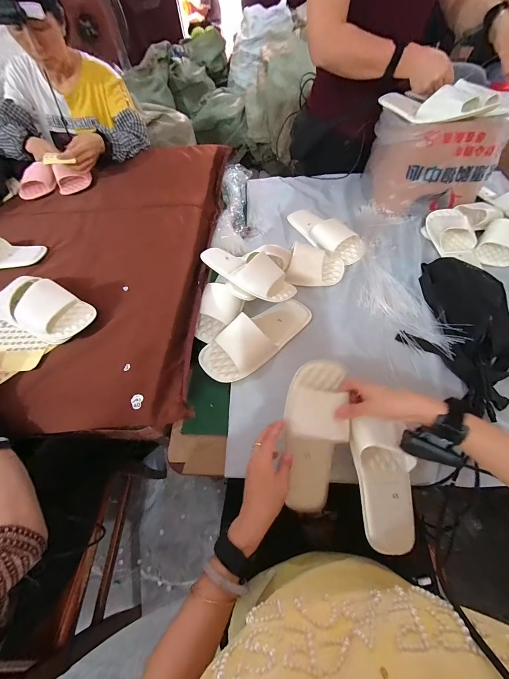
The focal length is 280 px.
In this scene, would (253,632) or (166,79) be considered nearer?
(253,632)

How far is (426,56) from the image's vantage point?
0.664 meters

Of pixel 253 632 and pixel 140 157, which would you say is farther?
pixel 140 157

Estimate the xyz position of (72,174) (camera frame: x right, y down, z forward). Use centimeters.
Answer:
(-55.5, -50.2, 84.6)

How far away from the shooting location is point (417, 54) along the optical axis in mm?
670

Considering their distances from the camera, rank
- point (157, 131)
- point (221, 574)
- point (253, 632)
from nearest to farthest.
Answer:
point (253, 632) < point (221, 574) < point (157, 131)

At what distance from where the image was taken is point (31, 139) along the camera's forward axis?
0.829m

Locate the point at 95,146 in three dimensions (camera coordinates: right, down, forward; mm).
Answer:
(-472, -574, 827)

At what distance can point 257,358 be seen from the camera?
1.899ft

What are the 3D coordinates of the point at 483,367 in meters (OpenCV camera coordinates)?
(0.425, 0.051, 0.515)

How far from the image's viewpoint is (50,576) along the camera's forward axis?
21.16 inches

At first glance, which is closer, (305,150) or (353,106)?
(353,106)

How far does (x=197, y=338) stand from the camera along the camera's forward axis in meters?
0.618

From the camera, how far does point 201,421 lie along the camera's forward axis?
0.537 m

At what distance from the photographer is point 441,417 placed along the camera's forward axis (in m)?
0.352

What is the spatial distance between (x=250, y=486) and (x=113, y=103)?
1.341m

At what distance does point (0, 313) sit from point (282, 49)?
2.157m

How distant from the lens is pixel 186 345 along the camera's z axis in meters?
0.535

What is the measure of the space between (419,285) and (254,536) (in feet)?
2.050

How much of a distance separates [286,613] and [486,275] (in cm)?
74.2

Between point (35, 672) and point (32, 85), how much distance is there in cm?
159.1

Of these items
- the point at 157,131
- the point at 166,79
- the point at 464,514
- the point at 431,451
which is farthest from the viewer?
the point at 166,79

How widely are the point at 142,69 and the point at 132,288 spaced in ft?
7.763
